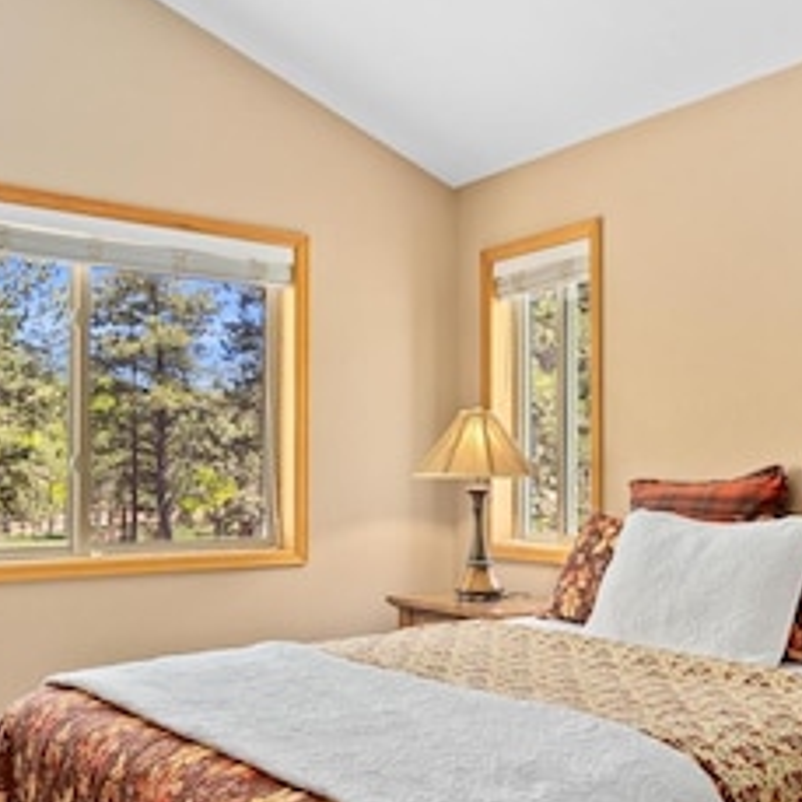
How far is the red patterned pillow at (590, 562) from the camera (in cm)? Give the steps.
Endpoints: (604, 514), (564, 622)
Real span ≈ 34.3 cm
Span in the image = √((604 − 564)² + (622 − 514)²) = 115 px
Focal length ≈ 1060 px
Distance = focal length × real span / span in the image = 1060 × 34.3 / 115 = 316.2 cm
